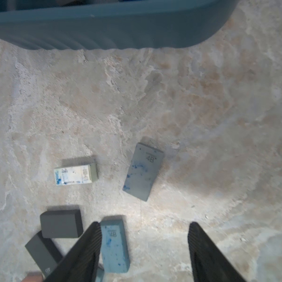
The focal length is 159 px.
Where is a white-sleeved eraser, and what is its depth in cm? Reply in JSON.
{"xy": [75, 174], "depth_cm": 15.4}
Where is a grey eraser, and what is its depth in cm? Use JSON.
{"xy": [142, 172], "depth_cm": 14.1}
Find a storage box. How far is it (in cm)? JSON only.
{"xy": [101, 31], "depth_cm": 10.5}
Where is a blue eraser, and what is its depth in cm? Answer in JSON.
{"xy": [114, 245], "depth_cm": 15.1}
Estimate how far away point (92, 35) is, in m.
0.113
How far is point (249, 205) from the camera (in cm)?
13.1
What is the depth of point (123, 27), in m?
0.097
